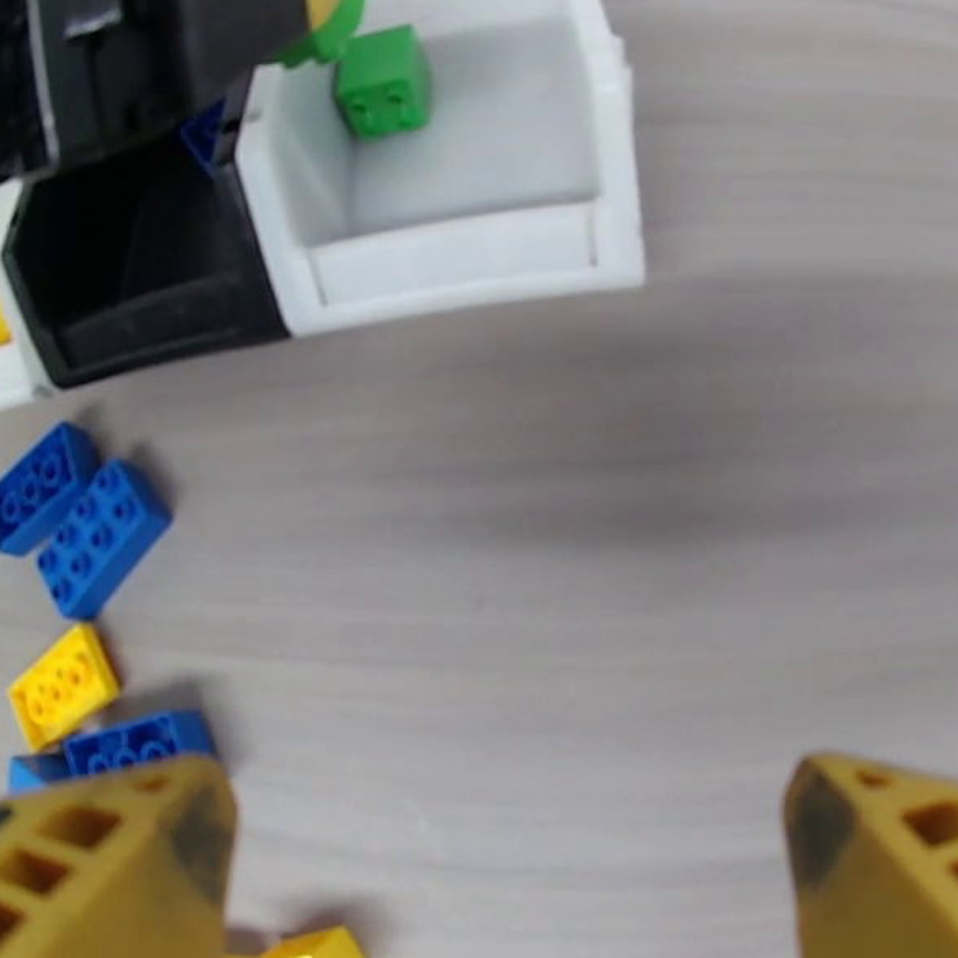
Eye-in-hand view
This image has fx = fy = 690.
- Which half of the photo should I crop off to remove the yellow lego at x=68, y=686, right or left?
- left
- Horizontally in the camera view, the space between the green brick at x=383, y=74 and the blue brick at x=119, y=518 lies on which side of the green brick at x=383, y=74, left or right?
- left
- Which way should the wrist shift in the image, right or left, to go from hovering above the yellow lego at x=68, y=686 to hovering above the green brick at x=383, y=74?
- right
- If the photo were flipped upside down, which of the studded blue lego at x=32, y=498 or the green brick at x=383, y=74 would end up nearer the bottom edge?
- the green brick
